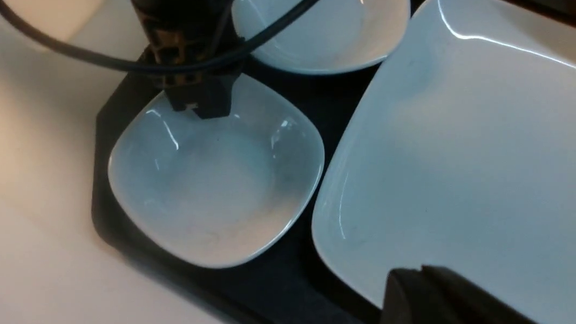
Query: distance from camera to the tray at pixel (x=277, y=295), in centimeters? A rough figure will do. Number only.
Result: 31
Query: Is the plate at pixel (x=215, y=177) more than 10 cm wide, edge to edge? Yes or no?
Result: yes
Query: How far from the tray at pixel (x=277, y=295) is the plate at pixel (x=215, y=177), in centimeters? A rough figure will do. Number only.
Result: 9
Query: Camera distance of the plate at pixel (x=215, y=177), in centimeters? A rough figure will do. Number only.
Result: 34
